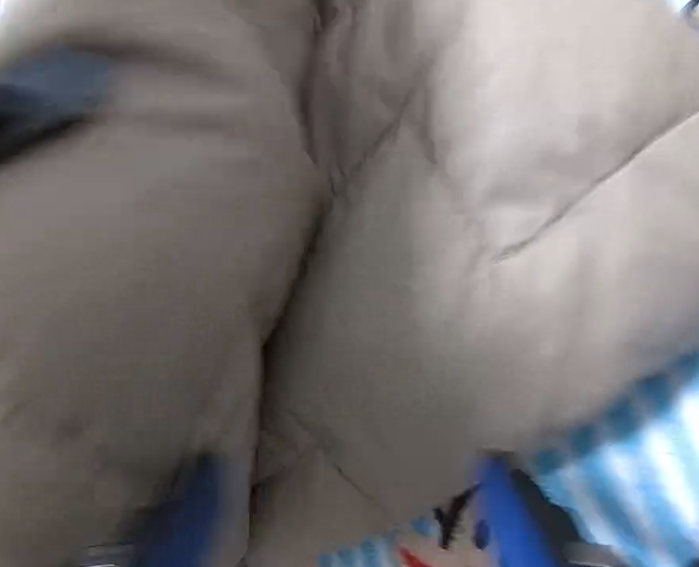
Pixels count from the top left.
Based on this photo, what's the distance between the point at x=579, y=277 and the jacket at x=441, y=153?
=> Around 2.0 in, point to point.
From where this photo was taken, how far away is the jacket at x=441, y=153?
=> It's 5.1 in away.
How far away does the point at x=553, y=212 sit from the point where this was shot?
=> It's 4.5 in away.
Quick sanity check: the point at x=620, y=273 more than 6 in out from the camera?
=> No
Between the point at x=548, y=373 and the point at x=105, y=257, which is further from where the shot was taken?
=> The point at x=548, y=373 is the more distant one.
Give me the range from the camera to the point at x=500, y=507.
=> Somewhere near 3.3 in.
